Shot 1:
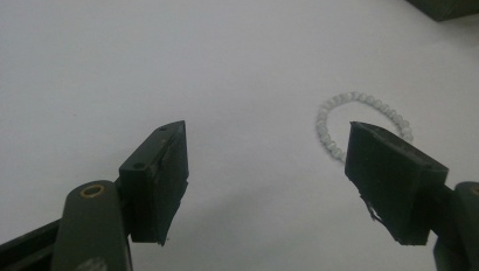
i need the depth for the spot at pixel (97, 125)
6 inches
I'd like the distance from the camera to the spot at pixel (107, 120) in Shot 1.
6 inches
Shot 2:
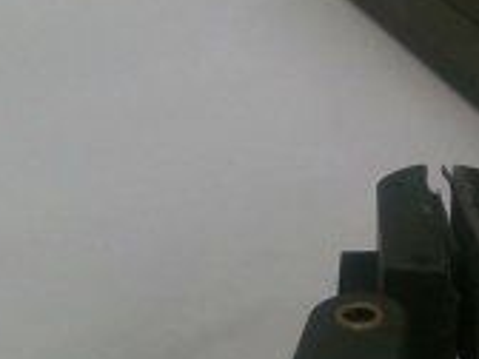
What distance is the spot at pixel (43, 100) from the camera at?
10 inches
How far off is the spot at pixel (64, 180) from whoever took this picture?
9 inches
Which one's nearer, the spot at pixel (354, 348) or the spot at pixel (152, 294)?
The spot at pixel (354, 348)
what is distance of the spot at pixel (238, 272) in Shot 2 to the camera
8 inches
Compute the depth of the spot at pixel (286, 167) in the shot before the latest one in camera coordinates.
6 inches
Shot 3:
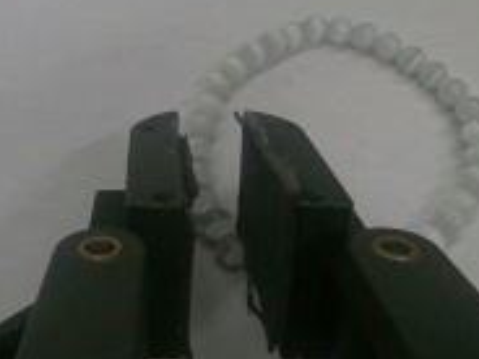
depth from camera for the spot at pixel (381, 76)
5 inches
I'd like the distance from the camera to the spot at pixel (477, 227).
5 inches
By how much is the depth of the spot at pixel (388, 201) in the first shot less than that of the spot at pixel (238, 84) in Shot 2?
8 inches
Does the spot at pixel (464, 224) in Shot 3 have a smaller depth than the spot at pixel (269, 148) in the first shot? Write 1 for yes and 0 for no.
1
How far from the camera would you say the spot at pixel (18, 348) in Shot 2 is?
7 inches
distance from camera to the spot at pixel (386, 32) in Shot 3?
6 inches
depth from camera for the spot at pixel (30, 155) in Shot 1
6 inches
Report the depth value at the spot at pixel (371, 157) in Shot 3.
5 inches
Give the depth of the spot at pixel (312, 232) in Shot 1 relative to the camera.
5 inches
